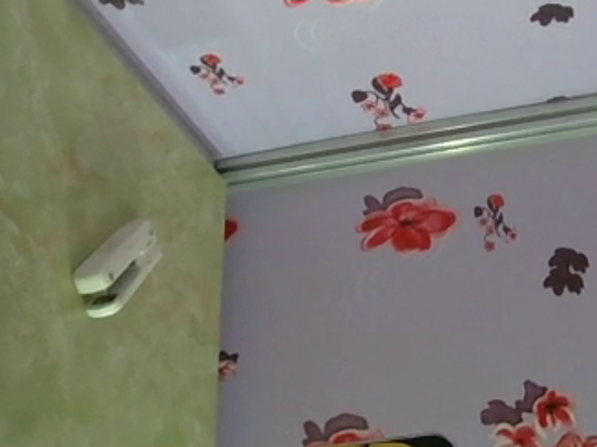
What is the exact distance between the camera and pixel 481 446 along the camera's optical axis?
73.1 centimetres

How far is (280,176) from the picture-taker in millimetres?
920

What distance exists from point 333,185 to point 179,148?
20.9 cm

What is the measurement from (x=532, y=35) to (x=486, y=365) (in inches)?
13.84

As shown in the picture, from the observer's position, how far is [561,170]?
2.682 feet

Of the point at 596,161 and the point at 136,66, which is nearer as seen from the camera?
the point at 136,66

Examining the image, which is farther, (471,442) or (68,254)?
(471,442)

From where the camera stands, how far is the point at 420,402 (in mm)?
767

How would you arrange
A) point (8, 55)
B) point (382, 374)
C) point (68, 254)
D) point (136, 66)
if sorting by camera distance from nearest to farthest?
1. point (8, 55)
2. point (68, 254)
3. point (136, 66)
4. point (382, 374)

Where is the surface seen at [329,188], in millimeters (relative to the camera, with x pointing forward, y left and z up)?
(906, -41, 44)

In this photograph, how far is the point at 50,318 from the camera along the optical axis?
0.540 m

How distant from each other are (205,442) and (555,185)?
0.483 meters

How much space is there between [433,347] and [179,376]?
0.274m

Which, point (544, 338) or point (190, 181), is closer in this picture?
point (544, 338)

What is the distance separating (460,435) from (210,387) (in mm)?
269

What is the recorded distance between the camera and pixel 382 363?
2.614ft

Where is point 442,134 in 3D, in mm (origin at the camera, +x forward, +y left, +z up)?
(857, -175, 108)

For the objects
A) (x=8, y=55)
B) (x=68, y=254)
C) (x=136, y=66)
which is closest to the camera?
(x=8, y=55)

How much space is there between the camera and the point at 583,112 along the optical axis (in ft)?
2.661

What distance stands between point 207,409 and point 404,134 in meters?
0.394

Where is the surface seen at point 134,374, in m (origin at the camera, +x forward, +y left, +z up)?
(0.638, 0.141, -0.132)

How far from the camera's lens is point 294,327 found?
2.775 ft

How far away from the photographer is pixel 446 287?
2.652 ft
